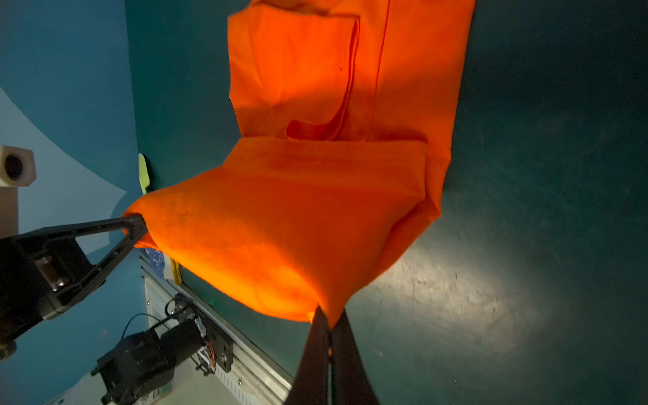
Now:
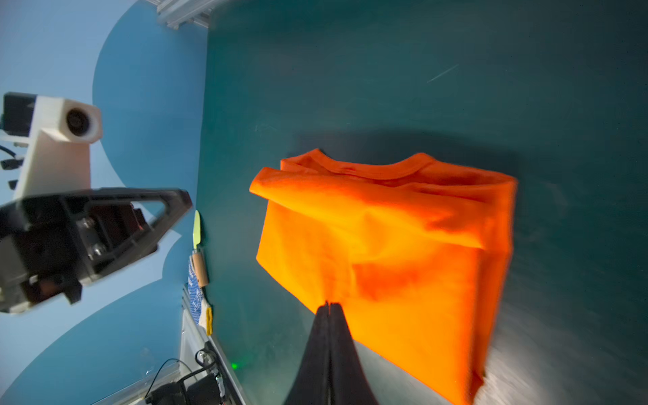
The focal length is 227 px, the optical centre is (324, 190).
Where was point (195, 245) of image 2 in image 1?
[144, 189]
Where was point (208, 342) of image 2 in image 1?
[177, 294]
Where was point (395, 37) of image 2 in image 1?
out of view
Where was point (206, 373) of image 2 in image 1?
[176, 320]
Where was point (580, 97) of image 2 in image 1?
out of view
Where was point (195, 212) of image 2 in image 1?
[139, 155]
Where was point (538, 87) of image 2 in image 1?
out of view
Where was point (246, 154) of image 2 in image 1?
[188, 43]
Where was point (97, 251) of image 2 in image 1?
moved
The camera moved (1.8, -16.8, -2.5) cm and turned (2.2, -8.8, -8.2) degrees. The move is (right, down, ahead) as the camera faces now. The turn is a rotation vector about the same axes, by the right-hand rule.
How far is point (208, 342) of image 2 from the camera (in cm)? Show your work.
Match in image 1: (177, 294)
Lens distortion: small, but non-square pixels can throw off triangulation
Estimated depth ≈ 58.5 cm
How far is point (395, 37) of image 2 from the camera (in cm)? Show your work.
Match in image 1: out of view, so can't triangulate
Estimated depth ≈ 22.2 cm
